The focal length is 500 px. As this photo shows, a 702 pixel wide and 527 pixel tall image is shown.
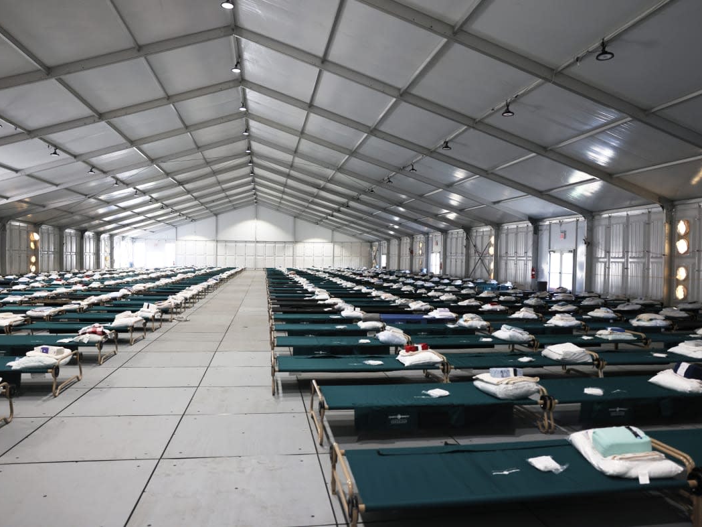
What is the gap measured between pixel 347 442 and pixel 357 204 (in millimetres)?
33812

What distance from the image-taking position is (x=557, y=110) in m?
12.5

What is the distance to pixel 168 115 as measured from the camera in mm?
19308

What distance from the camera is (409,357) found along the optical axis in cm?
701

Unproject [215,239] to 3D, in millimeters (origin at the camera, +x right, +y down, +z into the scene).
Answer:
(-14946, -2656, 55848)

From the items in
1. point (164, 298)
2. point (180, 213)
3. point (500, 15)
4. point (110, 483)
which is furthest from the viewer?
point (180, 213)

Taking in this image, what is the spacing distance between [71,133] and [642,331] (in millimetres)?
18791

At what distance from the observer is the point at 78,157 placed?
20.6 metres

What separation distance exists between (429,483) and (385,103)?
13926mm

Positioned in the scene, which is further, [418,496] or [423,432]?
[423,432]

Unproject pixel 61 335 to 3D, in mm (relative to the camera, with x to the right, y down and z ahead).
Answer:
(-5322, 1333, 9424)

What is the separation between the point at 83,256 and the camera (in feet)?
140

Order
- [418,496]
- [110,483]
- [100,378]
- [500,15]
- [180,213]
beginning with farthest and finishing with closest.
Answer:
[180,213], [500,15], [100,378], [110,483], [418,496]

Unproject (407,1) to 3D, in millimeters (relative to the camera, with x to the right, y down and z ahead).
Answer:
(1144, -5304, 10141)

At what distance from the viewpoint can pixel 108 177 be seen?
86.2 ft

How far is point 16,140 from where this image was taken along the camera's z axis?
1652 cm

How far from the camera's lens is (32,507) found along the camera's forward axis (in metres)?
3.80

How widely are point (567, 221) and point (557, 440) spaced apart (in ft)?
69.2

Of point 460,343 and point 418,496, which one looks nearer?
point 418,496

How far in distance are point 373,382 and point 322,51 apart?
9.50 metres

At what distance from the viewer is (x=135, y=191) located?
3241cm

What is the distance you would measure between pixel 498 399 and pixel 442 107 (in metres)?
11.1

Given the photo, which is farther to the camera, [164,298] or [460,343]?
[164,298]
